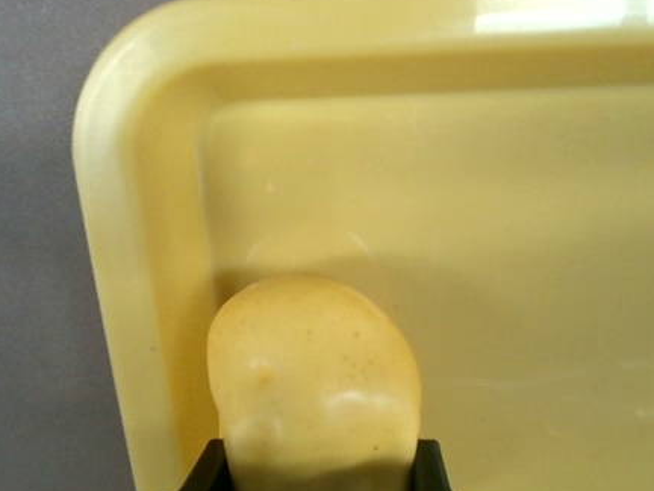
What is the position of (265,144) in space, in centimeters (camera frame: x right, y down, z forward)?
(-1.8, -2.9, 17.5)

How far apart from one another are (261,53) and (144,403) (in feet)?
0.353

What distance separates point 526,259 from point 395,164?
5.1 centimetres

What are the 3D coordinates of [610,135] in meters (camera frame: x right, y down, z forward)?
(0.085, -0.033, 0.172)

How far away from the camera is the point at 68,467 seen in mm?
200

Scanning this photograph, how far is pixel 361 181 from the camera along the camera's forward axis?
178 millimetres

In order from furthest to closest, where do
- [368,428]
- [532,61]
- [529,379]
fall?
[529,379], [532,61], [368,428]

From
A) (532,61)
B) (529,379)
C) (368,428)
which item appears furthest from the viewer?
(529,379)

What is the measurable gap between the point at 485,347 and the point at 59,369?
0.453 ft

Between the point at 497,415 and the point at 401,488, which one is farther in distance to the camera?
the point at 497,415

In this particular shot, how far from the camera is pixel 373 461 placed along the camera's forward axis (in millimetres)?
136

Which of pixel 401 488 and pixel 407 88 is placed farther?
pixel 407 88

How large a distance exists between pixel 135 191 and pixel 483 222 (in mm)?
102

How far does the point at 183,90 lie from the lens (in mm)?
165

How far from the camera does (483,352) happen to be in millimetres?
189

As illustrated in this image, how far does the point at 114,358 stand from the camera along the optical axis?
174 mm

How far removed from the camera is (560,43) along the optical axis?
0.153m

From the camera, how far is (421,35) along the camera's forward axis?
0.151 meters

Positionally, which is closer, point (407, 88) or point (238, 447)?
point (238, 447)

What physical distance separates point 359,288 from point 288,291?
4.2 centimetres

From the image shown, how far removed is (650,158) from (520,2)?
0.212ft

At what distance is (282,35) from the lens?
152mm

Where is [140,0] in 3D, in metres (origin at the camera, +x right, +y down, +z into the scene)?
(-0.050, -0.066, 0.164)
